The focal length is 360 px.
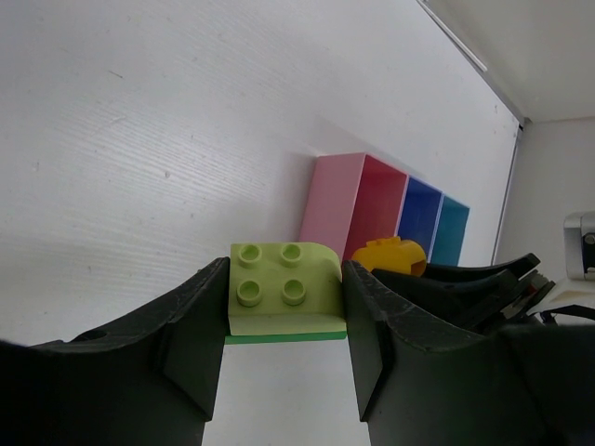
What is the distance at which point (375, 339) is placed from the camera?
80mm

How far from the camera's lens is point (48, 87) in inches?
9.73

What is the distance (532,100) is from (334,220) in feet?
1.979

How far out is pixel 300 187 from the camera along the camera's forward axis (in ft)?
1.291

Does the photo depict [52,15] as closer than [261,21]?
Yes

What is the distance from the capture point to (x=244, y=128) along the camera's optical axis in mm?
344

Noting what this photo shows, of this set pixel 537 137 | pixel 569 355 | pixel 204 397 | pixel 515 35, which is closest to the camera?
pixel 569 355

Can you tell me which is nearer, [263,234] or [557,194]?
[263,234]

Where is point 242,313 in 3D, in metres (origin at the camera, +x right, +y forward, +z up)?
(-0.020, 0.128, -0.030)

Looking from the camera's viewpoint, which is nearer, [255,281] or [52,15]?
[255,281]

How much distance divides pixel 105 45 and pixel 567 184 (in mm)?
817

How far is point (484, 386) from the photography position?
0.132 feet

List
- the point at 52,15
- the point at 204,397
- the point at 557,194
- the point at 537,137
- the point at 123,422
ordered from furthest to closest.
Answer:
the point at 537,137 > the point at 557,194 > the point at 52,15 > the point at 204,397 > the point at 123,422

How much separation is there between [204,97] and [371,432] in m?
0.298

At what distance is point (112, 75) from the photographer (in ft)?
0.888

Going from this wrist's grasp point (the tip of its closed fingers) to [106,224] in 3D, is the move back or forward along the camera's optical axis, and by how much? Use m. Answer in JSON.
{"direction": "forward", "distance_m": 0.128}

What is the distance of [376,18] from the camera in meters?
0.443

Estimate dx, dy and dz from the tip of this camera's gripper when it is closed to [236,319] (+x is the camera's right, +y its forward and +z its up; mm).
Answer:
(-17, -22, -16)

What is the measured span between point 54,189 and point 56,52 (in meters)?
0.094

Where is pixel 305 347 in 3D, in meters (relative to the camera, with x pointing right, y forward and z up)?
(0.006, 0.421, -0.138)

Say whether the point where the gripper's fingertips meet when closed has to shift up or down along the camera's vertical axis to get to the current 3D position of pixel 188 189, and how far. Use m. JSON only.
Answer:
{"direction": "up", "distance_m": 0.050}

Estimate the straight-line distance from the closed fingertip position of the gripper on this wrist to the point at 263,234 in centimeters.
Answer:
22.3

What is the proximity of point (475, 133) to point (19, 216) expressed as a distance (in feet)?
2.104

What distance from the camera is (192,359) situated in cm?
9.3

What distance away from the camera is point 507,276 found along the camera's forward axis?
0.809 ft

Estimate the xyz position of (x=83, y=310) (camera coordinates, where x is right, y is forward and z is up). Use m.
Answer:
(-0.165, 0.273, -0.063)

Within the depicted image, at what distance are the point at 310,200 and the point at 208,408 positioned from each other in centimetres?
30.1
